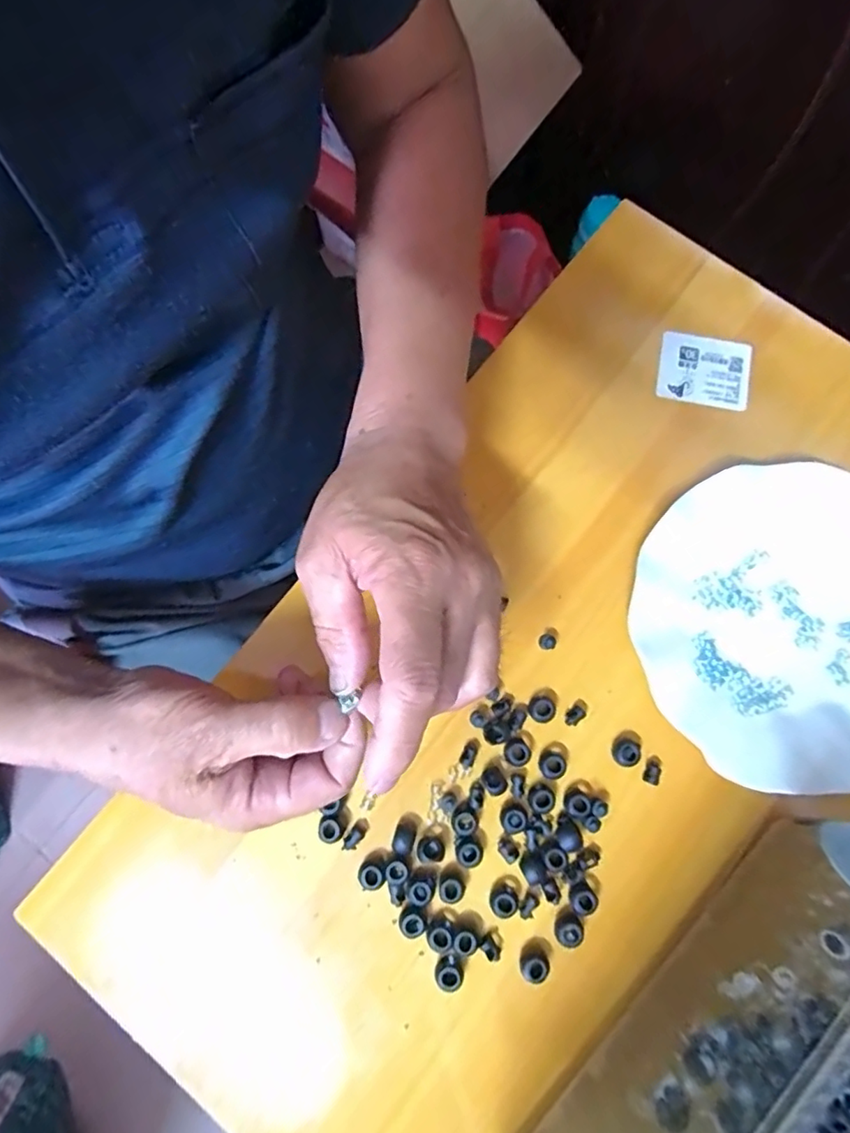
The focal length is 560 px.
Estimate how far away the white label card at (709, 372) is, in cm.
37.8
